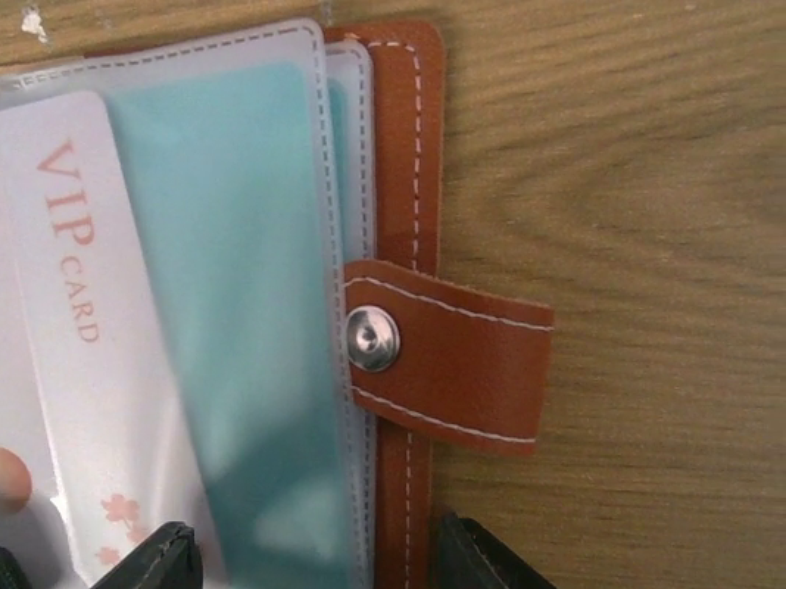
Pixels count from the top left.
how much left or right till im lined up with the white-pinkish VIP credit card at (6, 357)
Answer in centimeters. left by 5.5
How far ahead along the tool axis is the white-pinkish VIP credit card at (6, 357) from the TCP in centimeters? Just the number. 1.8
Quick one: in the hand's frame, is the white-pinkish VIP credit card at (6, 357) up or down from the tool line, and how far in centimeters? up by 2.7
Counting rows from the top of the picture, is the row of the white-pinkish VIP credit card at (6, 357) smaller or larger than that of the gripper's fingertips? smaller
